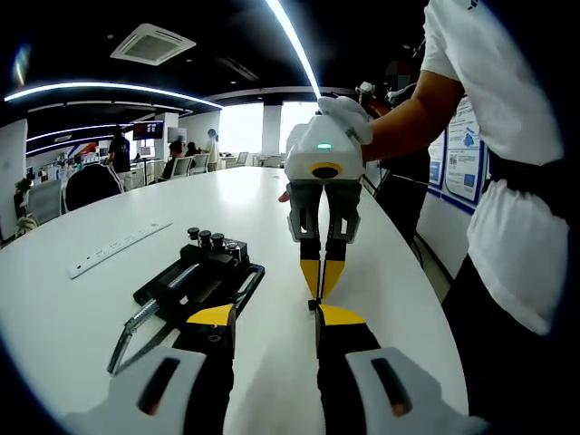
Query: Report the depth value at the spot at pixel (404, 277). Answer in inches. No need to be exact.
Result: It's about 10 in away.
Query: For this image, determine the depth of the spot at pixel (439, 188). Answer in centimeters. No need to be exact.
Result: The spot at pixel (439, 188) sits about 177 cm away.
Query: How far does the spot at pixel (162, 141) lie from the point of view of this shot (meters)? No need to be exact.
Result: 4.64 m from the camera.
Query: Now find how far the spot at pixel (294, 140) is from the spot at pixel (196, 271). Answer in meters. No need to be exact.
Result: I'd say 0.19 m.
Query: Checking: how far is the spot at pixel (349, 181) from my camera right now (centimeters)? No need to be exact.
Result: Roughly 19 cm from the viewpoint.
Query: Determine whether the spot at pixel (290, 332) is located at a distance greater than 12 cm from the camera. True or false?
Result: True
